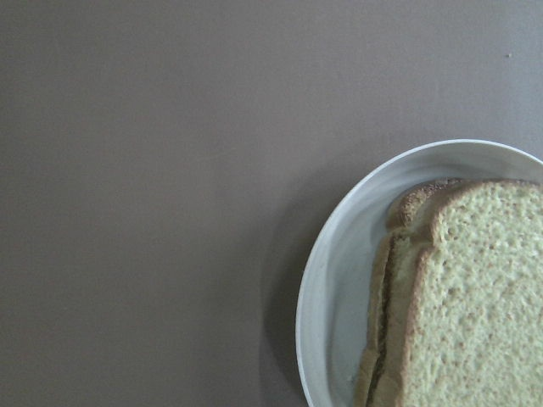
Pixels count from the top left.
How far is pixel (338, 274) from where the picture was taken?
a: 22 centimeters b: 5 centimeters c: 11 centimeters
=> a
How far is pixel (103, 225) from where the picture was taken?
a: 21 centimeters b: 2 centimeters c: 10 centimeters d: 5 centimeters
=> a
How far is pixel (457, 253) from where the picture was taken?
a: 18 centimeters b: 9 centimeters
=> a
